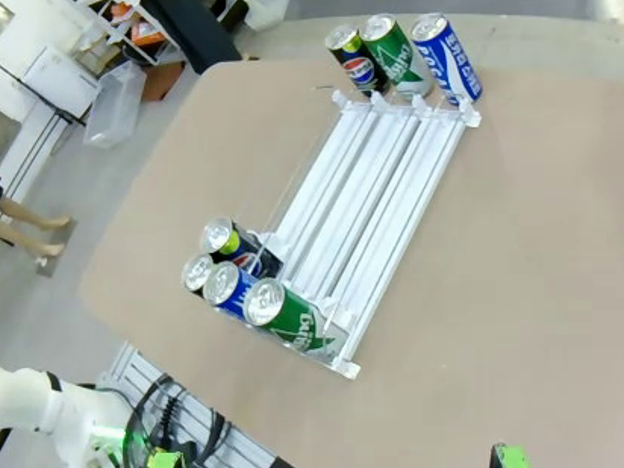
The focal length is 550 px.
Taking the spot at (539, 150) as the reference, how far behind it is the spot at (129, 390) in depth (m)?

0.43 m

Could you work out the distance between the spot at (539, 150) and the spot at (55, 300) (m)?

3.09 m

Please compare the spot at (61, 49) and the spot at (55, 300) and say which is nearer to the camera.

The spot at (55, 300)

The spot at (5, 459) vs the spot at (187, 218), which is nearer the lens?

The spot at (187, 218)

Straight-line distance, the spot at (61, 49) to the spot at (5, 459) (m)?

3.23 m

